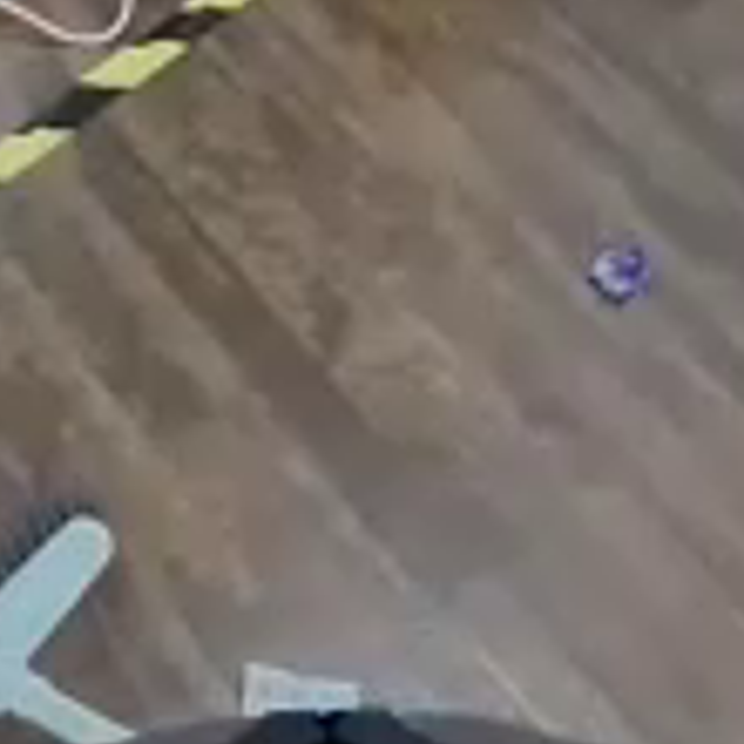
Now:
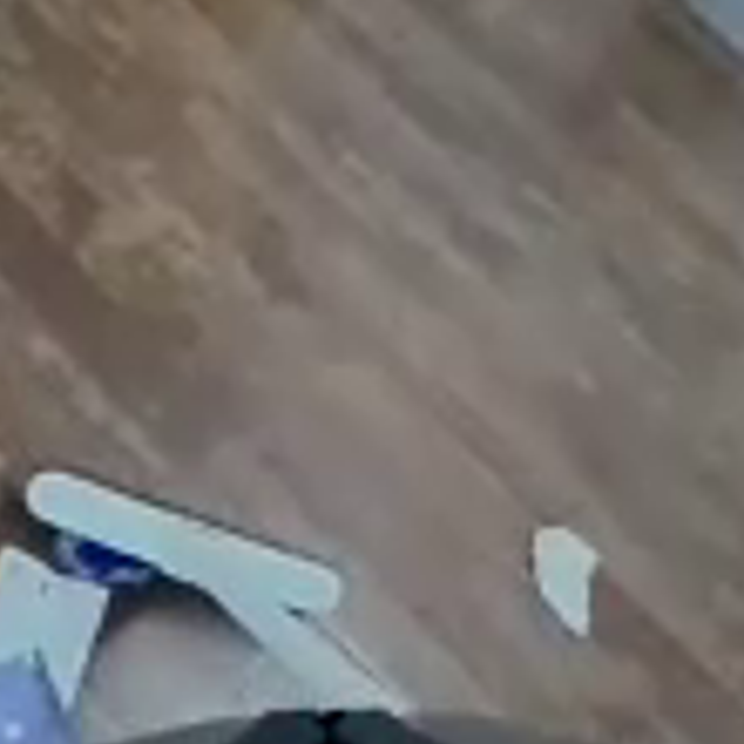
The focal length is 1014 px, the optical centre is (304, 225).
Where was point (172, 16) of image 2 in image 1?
[415, 112]
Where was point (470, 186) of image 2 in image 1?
[715, 298]
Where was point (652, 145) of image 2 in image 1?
out of view
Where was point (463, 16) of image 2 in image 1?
[701, 112]
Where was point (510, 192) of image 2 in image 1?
out of view
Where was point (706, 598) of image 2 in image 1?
out of view
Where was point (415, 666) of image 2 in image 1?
out of view
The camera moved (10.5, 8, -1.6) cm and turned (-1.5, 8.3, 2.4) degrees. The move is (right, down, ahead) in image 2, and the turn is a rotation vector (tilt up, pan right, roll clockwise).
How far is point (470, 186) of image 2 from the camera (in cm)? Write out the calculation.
Same point in image 1: (715, 298)
Lens distortion: too large to triangulate
Depth by eye ≈ 112.6 cm
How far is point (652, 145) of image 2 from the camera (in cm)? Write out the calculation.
Same point in image 1: out of view, so can't triangulate
Depth by eye ≈ 129.3 cm
